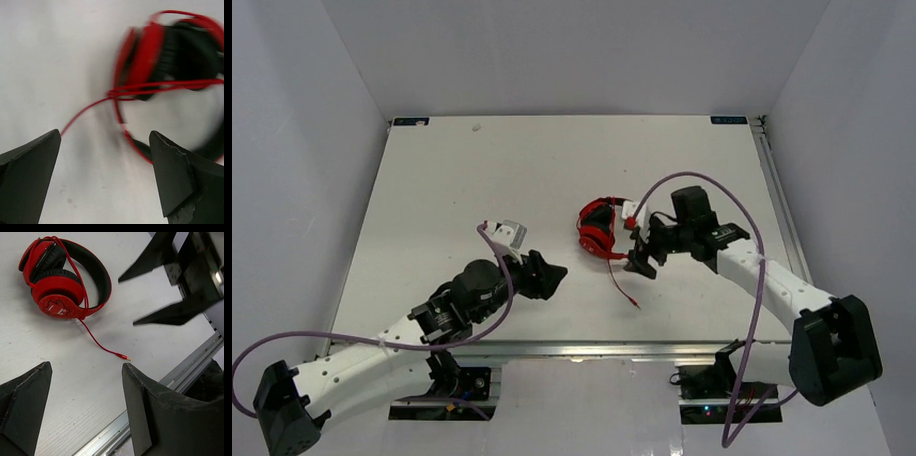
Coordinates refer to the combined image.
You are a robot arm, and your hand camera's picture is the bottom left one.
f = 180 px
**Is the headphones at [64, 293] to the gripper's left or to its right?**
left

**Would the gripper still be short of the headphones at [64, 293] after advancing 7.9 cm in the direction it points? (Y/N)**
Y

